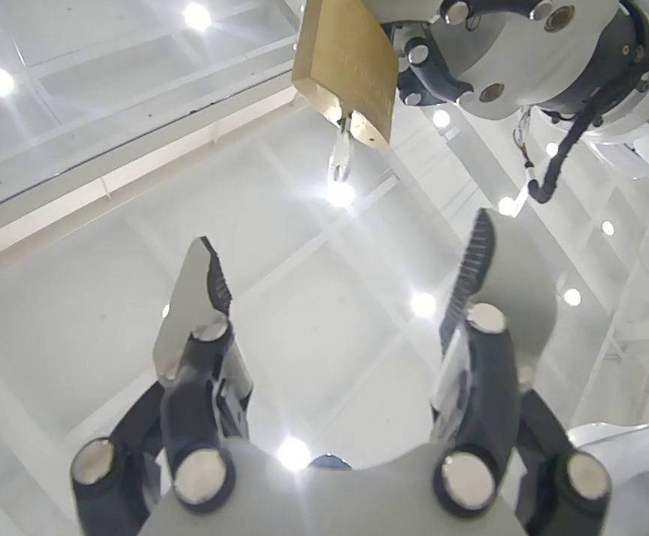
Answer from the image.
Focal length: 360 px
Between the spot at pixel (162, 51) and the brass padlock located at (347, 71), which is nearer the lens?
the brass padlock located at (347, 71)
